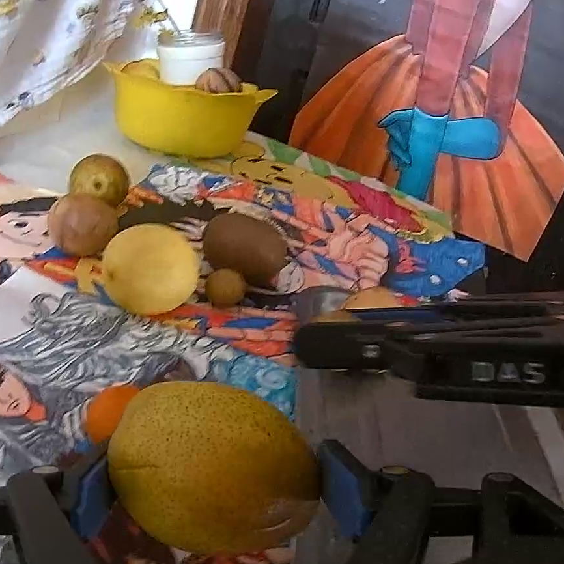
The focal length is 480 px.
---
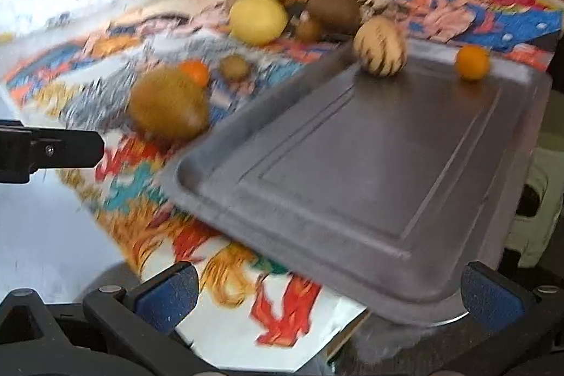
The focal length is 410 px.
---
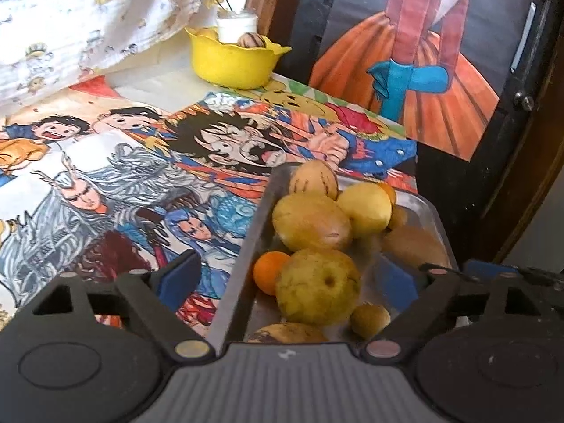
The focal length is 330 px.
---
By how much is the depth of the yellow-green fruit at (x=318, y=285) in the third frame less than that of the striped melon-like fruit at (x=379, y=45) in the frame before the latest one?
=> 17.3 cm
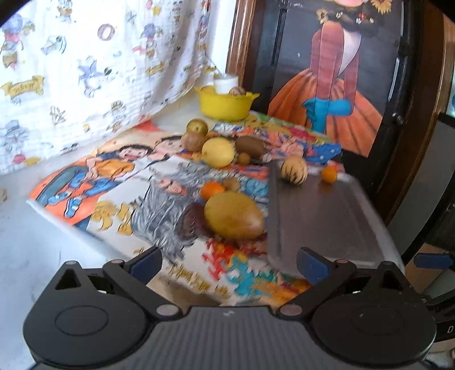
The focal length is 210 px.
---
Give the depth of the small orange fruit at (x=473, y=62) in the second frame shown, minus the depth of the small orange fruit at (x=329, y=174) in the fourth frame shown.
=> -5.2 cm
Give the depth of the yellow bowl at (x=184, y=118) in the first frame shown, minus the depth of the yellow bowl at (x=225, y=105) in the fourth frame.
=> -9.4 cm
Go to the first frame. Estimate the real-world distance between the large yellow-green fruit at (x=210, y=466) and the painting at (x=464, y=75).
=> ~93.3 cm
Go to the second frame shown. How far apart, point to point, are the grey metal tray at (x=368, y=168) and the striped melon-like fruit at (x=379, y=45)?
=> ~13.1 cm
